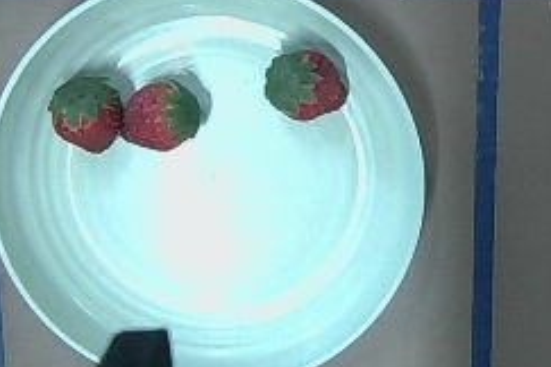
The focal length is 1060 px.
Where is the strawberry at (302, 82) vertically in the frame compared to the plate at (257, 241), up or down? Format: JSON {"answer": "up"}
Would the strawberry at (302, 82) turn out narrow enough for fingers spreading to 1.4 cm? Format: JSON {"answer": false}
